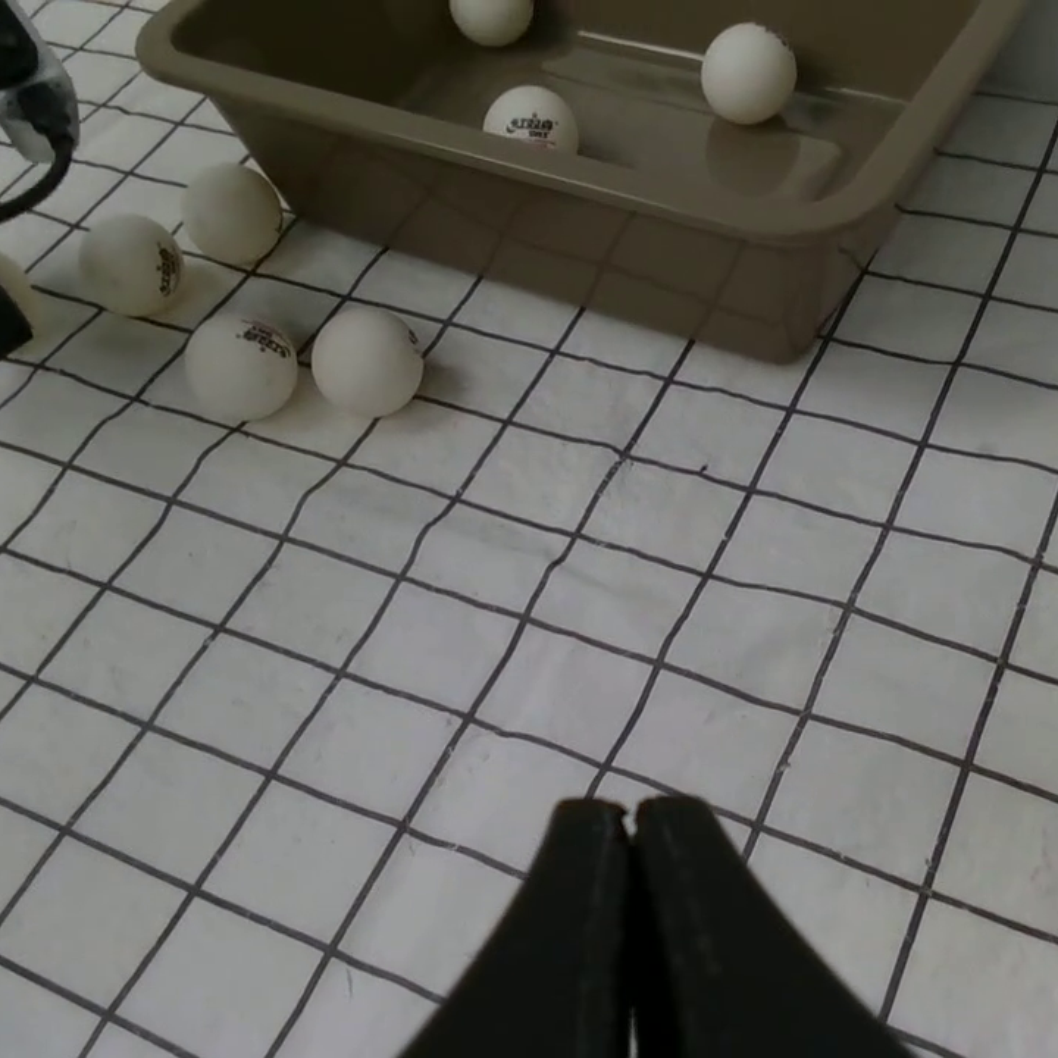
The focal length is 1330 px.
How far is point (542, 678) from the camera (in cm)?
42.8
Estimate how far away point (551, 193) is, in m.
0.469
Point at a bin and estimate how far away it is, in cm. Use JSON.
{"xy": [703, 229], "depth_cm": 44.7}
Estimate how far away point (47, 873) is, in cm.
40.6
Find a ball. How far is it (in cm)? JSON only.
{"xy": [748, 71], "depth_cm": 57.0}
